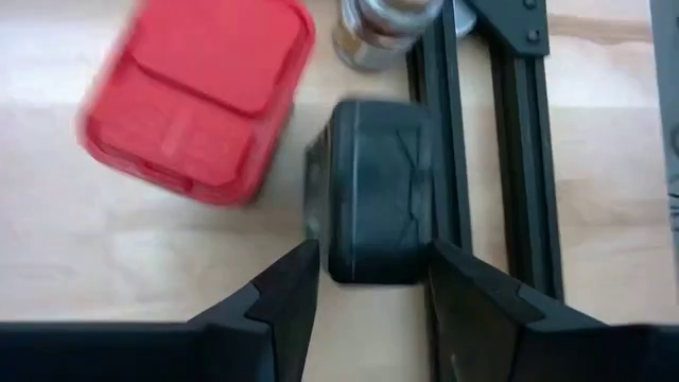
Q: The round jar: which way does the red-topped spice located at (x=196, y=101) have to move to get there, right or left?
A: Right.
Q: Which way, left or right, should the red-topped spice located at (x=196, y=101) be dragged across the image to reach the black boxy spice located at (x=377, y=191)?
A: Right.
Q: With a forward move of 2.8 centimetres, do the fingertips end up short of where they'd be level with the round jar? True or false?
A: True.
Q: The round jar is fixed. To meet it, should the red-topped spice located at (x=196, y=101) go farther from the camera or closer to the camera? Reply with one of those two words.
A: Farther.
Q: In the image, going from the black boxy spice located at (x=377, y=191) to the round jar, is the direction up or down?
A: Up.
